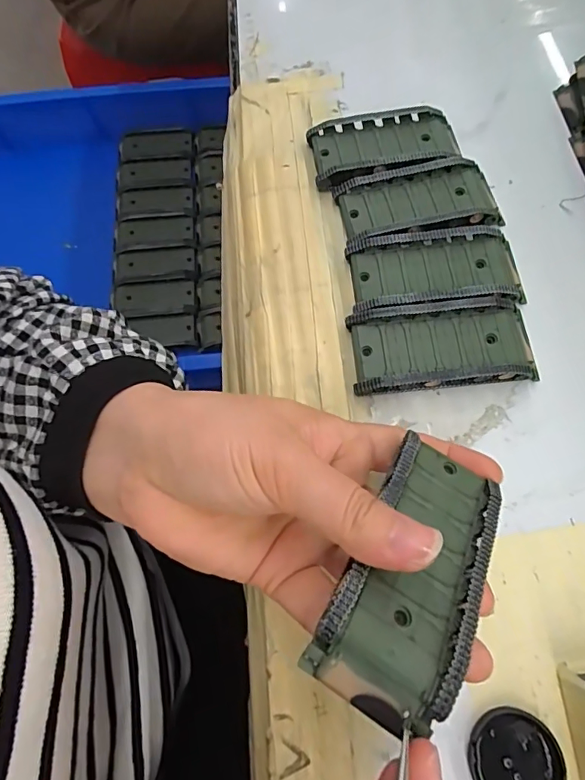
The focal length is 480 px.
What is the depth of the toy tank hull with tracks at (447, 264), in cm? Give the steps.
Edge pixels: (350, 272), (514, 263)
Real span: about 9.3 cm
Span in pixels = sqrt((514 - 350)^2 + (272 - 263)^2) = 164 px
Distance from the camera = focal length * real span / span in pixels = 480 * 9.3 / 164 = 27.2 cm
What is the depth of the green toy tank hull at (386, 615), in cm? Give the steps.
Edge pixels: (474, 472), (363, 712)
Real span: about 9.3 cm
Span in pixels = sqrt((474 - 363)^2 + (712 - 472)^2) = 264 px
Distance from the camera = focal length * real span / span in pixels = 480 * 9.3 / 264 = 16.9 cm
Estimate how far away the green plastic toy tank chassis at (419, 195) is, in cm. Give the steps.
Edge pixels: (338, 208), (491, 191)
Real span: about 9.3 cm
Span in pixels = sqrt((491 - 338)^2 + (208 - 191)^2) = 154 px
Distance from the camera = focal length * real span / span in pixels = 480 * 9.3 / 154 = 29.0 cm
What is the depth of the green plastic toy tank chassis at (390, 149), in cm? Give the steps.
Edge pixels: (313, 160), (448, 123)
Real span: about 9.0 cm
Span in pixels = sqrt((448 - 313)^2 + (160 - 123)^2) = 140 px
Distance from the camera = focal length * real span / span in pixels = 480 * 9.0 / 140 = 30.9 cm
